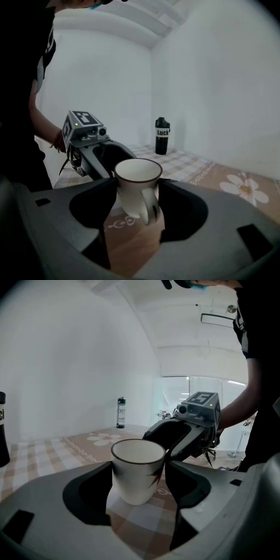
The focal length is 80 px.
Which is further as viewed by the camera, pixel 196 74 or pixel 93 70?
pixel 93 70

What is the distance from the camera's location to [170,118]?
59.5 centimetres

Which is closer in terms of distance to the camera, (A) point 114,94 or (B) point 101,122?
(B) point 101,122

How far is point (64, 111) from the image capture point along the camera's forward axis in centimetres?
45.8

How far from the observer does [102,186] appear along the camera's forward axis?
6.5 cm

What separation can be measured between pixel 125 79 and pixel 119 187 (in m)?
0.798

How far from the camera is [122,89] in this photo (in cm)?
62.7

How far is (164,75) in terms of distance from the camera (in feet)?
1.898

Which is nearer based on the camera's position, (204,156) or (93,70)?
(204,156)

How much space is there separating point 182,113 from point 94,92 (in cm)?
66.9

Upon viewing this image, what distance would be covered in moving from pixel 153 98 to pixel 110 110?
0.415 meters

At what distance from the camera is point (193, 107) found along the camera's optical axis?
42.9 cm

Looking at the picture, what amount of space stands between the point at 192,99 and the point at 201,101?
2.48 inches

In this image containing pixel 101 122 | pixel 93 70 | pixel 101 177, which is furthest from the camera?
pixel 93 70

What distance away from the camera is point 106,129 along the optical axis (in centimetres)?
19.3

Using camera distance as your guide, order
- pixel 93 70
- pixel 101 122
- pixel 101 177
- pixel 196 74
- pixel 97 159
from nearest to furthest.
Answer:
pixel 101 177, pixel 97 159, pixel 101 122, pixel 196 74, pixel 93 70

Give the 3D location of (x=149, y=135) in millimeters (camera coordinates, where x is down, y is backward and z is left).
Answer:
(-41, -811, -95)

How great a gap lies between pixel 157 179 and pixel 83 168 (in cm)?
12.4

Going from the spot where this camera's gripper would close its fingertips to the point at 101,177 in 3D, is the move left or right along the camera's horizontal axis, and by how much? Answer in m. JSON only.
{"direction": "left", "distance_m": 0.045}

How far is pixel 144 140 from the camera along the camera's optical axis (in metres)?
0.790

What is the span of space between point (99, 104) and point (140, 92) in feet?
1.274

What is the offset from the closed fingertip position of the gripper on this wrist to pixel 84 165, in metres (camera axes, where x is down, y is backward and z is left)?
(-0.007, -0.014, 0.083)

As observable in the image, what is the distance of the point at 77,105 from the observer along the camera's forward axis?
0.496 metres

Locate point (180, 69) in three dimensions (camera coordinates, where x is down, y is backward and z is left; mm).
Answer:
(-509, -450, -295)

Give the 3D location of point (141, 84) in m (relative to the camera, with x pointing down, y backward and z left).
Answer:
(-0.527, -0.693, -0.016)

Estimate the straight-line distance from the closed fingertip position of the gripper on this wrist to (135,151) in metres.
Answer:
0.433

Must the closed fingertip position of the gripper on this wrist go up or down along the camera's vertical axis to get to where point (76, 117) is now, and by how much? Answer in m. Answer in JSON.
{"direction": "up", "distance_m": 0.098}
